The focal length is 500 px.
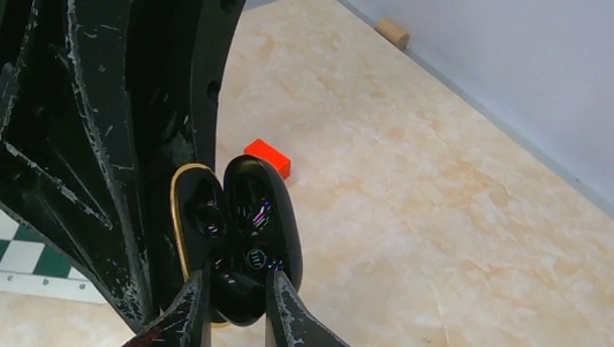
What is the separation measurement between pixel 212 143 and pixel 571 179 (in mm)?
552

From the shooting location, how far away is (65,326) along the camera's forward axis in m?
0.43

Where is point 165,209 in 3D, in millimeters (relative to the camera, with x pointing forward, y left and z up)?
(161, 47, -12)

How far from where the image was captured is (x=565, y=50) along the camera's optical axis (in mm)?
582

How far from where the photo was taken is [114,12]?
0.478 ft

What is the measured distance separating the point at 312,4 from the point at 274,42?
119mm

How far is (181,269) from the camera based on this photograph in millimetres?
152

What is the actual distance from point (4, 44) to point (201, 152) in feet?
0.24

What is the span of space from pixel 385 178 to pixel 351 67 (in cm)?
20.2

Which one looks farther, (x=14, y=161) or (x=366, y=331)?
(x=366, y=331)

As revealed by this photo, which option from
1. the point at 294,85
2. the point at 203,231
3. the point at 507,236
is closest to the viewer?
the point at 203,231

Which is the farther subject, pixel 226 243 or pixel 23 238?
pixel 23 238

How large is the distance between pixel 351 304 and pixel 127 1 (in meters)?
0.38

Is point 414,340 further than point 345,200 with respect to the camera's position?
No

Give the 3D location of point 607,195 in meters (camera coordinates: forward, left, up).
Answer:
(0.595, -0.337, -0.026)

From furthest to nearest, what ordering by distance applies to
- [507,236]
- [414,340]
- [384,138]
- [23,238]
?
[384,138] > [507,236] > [23,238] > [414,340]

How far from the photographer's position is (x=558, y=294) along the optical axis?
19.54 inches

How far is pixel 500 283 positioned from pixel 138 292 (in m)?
0.43

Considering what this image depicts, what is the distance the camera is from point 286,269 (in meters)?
0.16

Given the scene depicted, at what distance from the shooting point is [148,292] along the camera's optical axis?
15.5 centimetres

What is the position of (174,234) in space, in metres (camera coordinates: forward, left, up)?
(0.154, 0.042, -0.019)

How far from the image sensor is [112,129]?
151mm

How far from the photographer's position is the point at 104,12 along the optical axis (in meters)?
0.14
